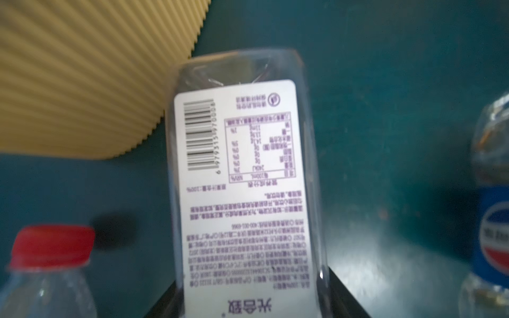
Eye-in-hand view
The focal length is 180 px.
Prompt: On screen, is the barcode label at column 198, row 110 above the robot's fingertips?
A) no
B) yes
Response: B

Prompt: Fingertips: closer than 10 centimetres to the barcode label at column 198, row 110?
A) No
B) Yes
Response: B

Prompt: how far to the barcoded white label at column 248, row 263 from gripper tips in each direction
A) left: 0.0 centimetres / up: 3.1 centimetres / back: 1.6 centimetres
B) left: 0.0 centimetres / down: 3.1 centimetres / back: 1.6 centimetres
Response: A

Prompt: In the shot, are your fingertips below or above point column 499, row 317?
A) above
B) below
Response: A

